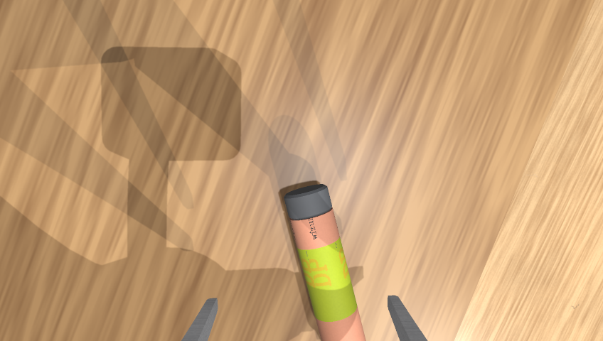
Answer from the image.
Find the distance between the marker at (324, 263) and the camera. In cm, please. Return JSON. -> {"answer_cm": 14.1}
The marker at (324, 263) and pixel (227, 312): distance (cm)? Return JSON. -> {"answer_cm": 5.2}
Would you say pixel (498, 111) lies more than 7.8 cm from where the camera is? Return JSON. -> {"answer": true}
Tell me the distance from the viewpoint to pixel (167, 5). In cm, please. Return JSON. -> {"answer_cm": 14.7}
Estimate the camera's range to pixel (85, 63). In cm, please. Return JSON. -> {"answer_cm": 14.6}
